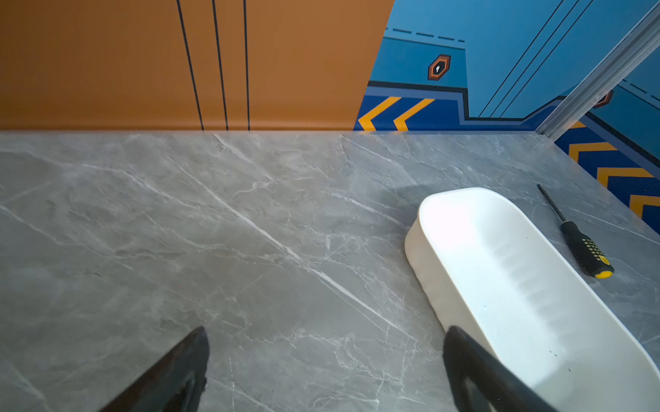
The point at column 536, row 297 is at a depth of 30.8 cm.
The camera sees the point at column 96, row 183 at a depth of 29.3 cm.
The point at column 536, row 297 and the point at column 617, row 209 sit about 40.8 cm from each other.
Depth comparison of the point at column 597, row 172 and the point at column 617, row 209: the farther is the point at column 597, row 172.
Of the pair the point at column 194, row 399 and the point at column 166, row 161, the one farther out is the point at column 166, row 161.
